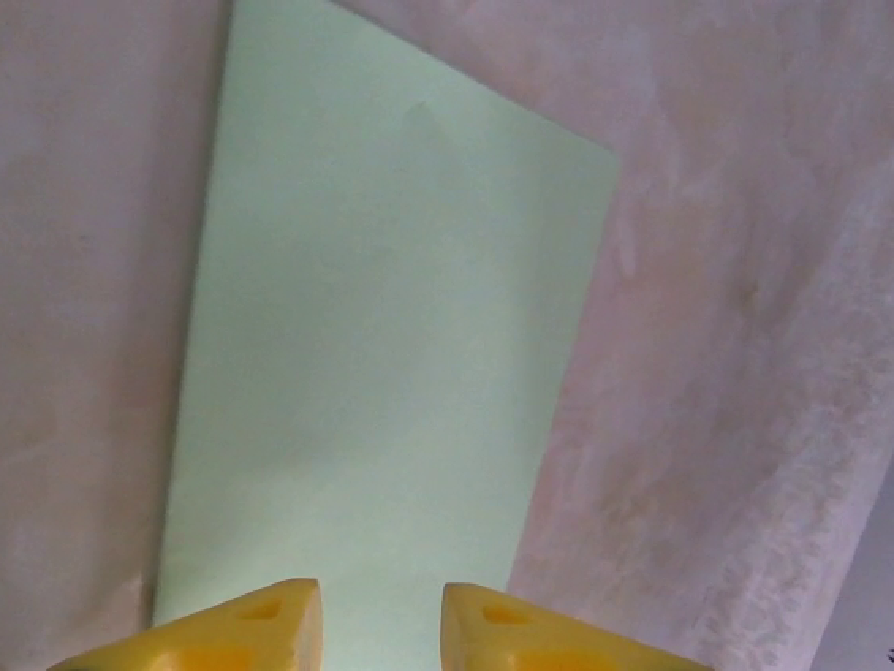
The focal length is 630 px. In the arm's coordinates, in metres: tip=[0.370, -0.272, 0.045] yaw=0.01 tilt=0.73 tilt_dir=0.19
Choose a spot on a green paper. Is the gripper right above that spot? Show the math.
Green paper: at (404, 222)
Where the gripper would land: (286, 538)
Gap right in the image ≈ 0.026 m
Gap up in the image ≈ 0.055 m
Image right, in the arm's axes = (cos(yaw), sin(yaw)) = (cos(0.01), sin(0.01)) = (1.000, 0.010)
Image up, in the arm's axes = (-sin(yaw), cos(yaw)) = (-0.010, 1.000)
Move = gap right · image right + gap up · image up = 0.026 · (1.000, 0.010) + 0.055 · (-0.010, 1.000) = (0.025, 0.055) m
Target = tip + move = (0.370, -0.272) + (0.025, 0.055) = (0.395, -0.217) m
Length of the move = √(0.025² + 0.055²) = 0.060 m
Lined up (within 0.02 m)? 0.060 ≥ 0.02, so no
